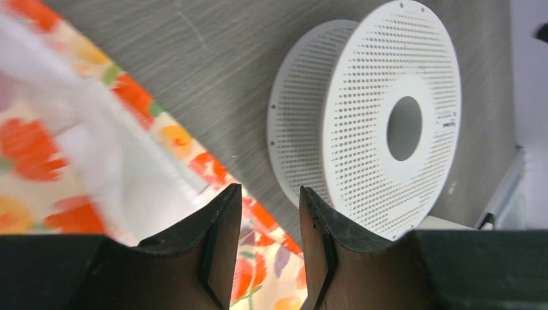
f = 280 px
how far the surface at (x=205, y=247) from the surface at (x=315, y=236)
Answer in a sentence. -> The distance from the surface at (x=205, y=247) to the surface at (x=315, y=236) is 0.036 m.
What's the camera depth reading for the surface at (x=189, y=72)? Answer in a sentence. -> The camera depth at the surface at (x=189, y=72) is 0.188 m.
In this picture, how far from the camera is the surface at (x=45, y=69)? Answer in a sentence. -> The photo places the surface at (x=45, y=69) at a depth of 0.136 m.
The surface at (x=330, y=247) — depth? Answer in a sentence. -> Seen from the camera, the surface at (x=330, y=247) lies at a depth of 0.070 m.
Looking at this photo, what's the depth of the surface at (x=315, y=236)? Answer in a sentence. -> The camera sees the surface at (x=315, y=236) at a depth of 0.092 m.
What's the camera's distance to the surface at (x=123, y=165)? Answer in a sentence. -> The z-distance from the camera to the surface at (x=123, y=165) is 0.166 m.
